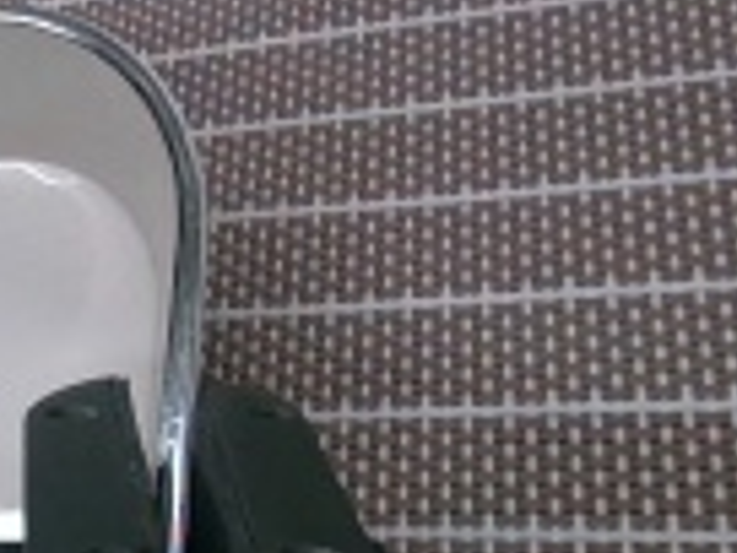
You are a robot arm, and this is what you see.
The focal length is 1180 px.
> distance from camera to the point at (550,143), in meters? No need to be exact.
around 0.14 meters
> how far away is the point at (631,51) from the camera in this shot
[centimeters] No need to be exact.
around 14 centimeters
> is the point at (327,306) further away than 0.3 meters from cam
no
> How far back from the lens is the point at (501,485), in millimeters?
around 119 millimeters
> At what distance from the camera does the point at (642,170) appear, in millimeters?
around 135 millimeters
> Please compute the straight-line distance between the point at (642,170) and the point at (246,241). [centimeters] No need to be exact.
around 4 centimeters
